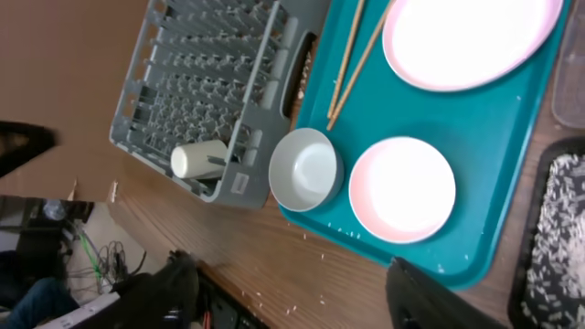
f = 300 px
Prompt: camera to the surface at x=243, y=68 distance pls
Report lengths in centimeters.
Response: Around 58.6 cm.

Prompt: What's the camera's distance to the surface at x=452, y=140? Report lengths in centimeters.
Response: It's 35.3 cm away.

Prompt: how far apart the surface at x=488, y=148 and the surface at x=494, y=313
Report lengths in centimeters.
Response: My estimate is 17.3 cm.

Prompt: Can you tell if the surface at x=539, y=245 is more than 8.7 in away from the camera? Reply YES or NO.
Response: YES

